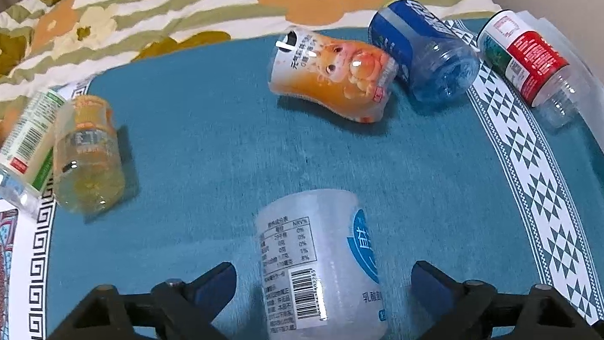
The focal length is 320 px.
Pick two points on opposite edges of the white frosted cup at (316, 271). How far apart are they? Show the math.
Actual span: about 5.4 cm
Endpoints: (261, 278), (375, 264)
Span in the image = sqrt((375 - 261)^2 + (278 - 264)^2) = 115 px
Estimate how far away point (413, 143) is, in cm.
23.7
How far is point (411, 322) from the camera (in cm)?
18.0
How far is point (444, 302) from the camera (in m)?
0.114
